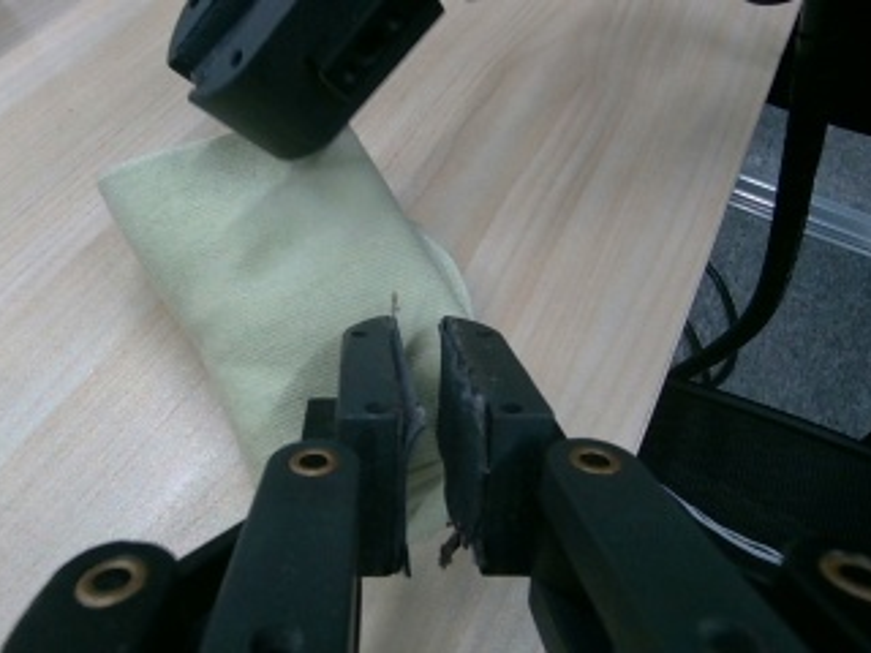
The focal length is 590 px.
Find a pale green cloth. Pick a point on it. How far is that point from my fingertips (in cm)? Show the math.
Where the fingertips would meet: at (420, 366), depth ≈ 11.4 cm
Pale green cloth: at (278, 246), depth ≈ 10.4 cm
Ahead = object depth − fingertip depth = 10.4 − 11.4 = -1.0 cm
Right of the fingertips ≈ -2.6 cm
Down from the fingertips ≈ -2.2 cm
Total distance = √(ahead² + right² + down²) = √((-1.0)² + (-2.6)² + (-2.2)²) = 3.5 cm
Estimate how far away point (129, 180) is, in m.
0.099
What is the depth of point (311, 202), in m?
0.112
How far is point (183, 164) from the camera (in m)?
0.099
